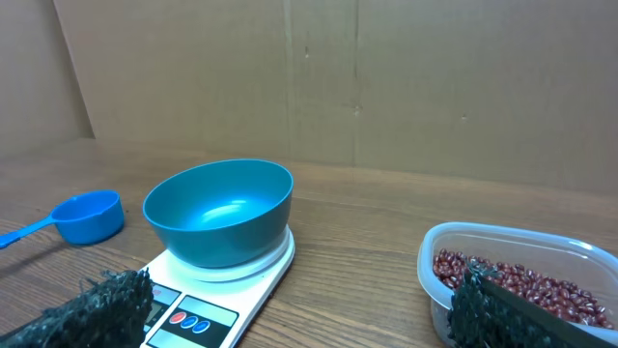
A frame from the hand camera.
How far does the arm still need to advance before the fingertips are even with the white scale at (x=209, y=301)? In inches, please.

~6.2 inches

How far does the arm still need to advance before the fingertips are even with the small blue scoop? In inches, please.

~11.3 inches

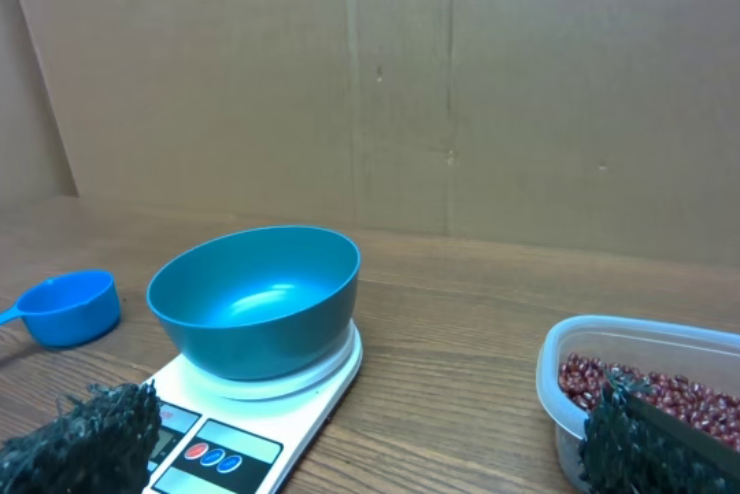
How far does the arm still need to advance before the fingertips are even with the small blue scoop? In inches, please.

~11.1 inches

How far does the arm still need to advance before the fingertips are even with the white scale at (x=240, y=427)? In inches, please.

~6.2 inches

